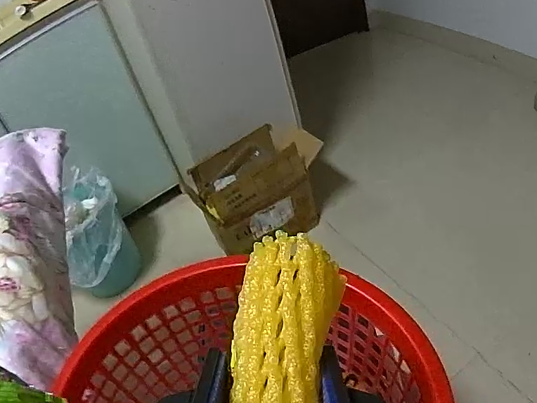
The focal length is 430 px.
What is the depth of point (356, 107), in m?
1.564
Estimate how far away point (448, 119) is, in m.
1.396
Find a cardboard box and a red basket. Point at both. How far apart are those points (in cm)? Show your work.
Cardboard box: at (253, 189), depth ≈ 102.6 cm
Red basket: at (143, 352), depth ≈ 25.4 cm
Difference in the image plane ≈ 22.3 cm
Depth difference = 102.6 - 25.4 = 77.2 cm
Straight-line distance = sqrt(difference in the image plane^2 + depth difference^2) = sqrt(22.3^2 + 77.2^2) = 80.4 cm
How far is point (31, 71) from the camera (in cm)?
93.4
